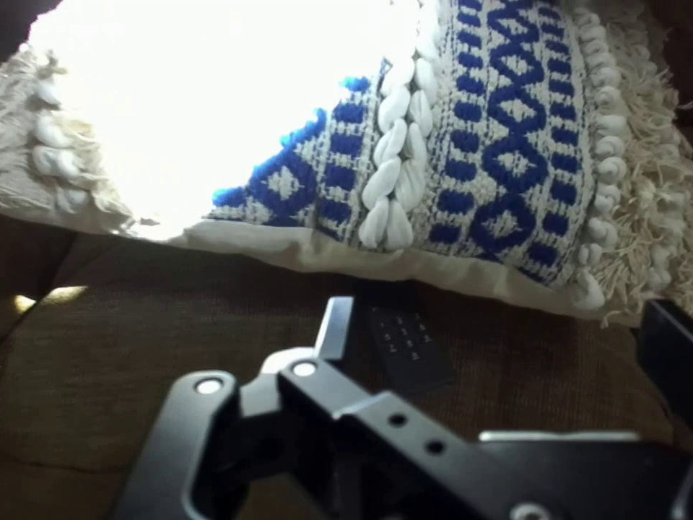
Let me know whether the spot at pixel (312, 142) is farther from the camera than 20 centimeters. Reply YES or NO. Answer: YES
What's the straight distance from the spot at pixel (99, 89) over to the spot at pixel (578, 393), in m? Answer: About 0.379 meters
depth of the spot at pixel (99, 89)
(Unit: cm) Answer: About 28.3 centimeters
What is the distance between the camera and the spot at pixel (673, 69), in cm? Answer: About 62.6 centimeters
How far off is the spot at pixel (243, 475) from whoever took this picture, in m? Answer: About 0.115 meters
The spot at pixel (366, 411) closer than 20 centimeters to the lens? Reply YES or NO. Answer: YES
